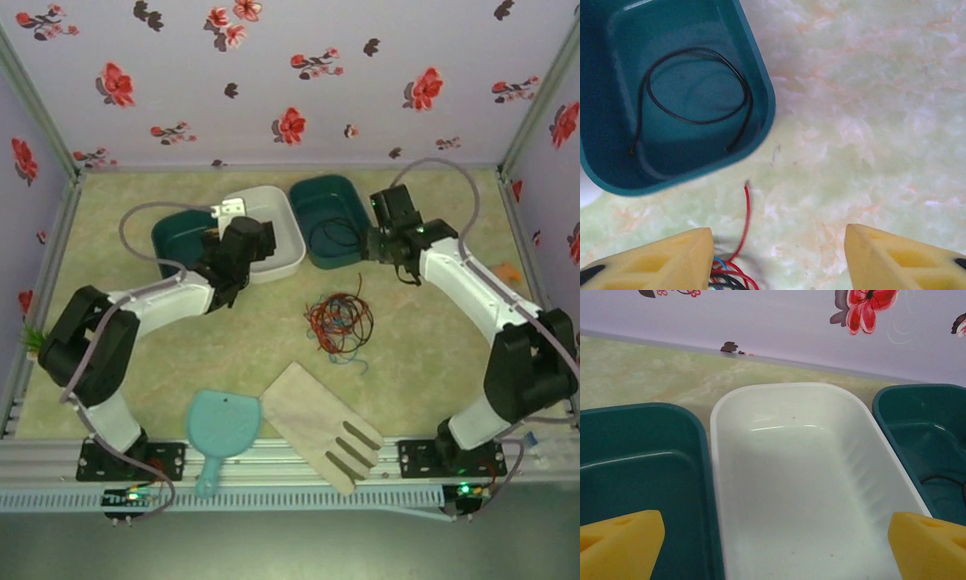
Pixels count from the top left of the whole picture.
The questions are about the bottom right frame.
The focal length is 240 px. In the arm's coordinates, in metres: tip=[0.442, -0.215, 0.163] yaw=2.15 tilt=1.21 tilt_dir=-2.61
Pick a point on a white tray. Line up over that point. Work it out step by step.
White tray: pixel (791, 471)
Where the gripper would land: (752, 572)
Offset right in the image ≈ 0.036 m
Offset up in the image ≈ 0.101 m
Image right, in the arm's axes = (cos(yaw), sin(yaw)) = (cos(2.15), sin(2.15)) = (-0.547, 0.837)
Image up, in the arm's axes = (-sin(yaw), cos(yaw)) = (-0.837, -0.547)
Move = offset right × image right + offset up × image up = 0.036 × (-0.547, 0.837) + 0.101 × (-0.837, -0.547) = (-0.104, -0.025) m
Goal = tip + move = (0.442, -0.215) + (-0.104, -0.025) = (0.338, -0.240) m
Length of the move = √((-0.104)² + (-0.025)²) = 0.107 m
Lined up before the move (within 0.02 m)? 0.107 ≥ 0.02, so no
